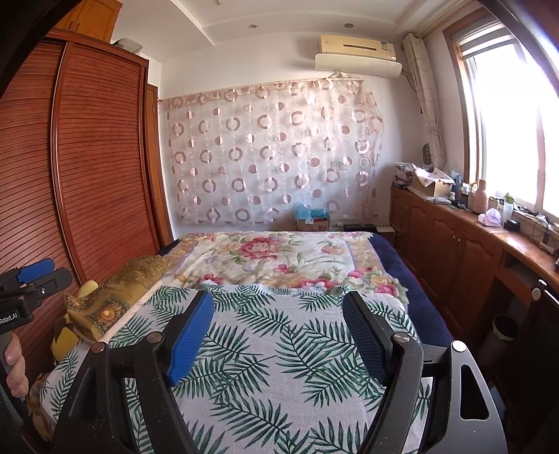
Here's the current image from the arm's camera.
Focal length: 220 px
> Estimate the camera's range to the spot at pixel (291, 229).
It's 2177 mm away.
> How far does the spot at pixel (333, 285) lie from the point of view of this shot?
Looks like 901 mm.
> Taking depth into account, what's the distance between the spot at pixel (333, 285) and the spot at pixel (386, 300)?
That's roughly 509 mm.
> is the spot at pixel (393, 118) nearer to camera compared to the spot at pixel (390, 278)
nope
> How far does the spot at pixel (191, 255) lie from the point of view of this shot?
Looks like 1200 mm.
